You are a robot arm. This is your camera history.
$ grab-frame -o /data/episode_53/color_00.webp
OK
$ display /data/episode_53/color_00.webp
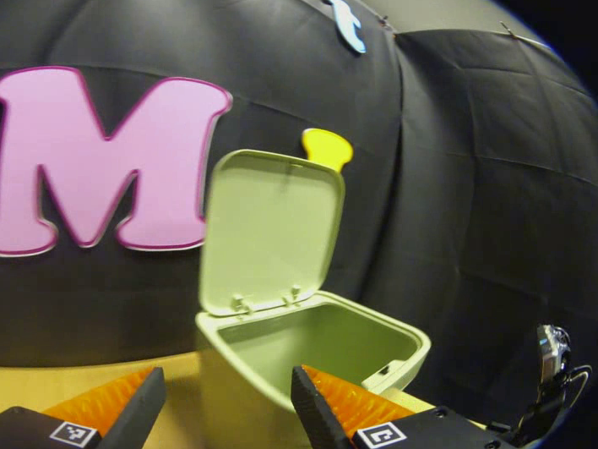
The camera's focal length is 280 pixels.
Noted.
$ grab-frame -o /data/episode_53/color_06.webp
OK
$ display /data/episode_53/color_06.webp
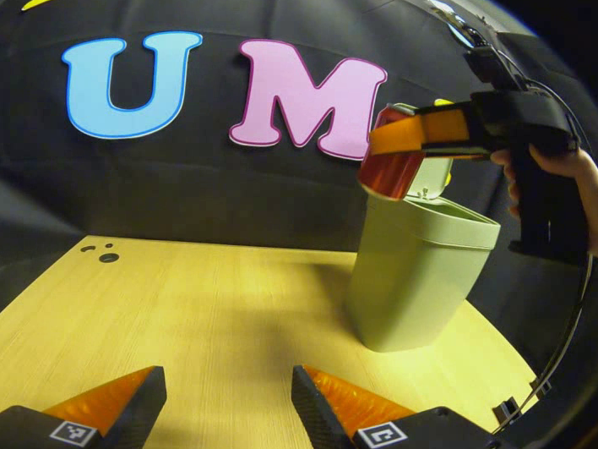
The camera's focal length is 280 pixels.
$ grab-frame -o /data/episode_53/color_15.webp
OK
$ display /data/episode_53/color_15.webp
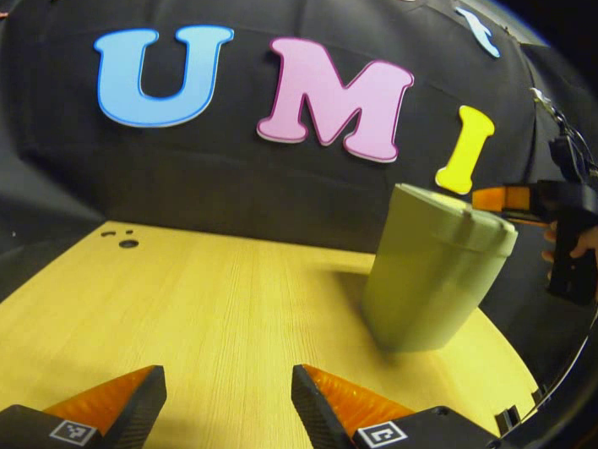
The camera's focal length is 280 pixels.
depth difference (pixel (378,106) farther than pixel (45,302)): 29 centimeters
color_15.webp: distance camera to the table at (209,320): 41 centimeters
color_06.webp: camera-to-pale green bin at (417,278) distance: 36 centimeters
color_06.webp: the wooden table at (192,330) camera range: 39 centimeters
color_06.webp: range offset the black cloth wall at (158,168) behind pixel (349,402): 45 centimeters
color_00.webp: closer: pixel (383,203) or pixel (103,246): pixel (103,246)
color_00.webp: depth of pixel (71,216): 26 centimeters
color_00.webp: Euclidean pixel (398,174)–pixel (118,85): 86 centimeters
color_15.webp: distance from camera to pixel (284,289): 56 centimeters
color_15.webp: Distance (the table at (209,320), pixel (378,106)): 65 centimeters
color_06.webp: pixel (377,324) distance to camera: 43 centimeters
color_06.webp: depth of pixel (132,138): 49 centimeters
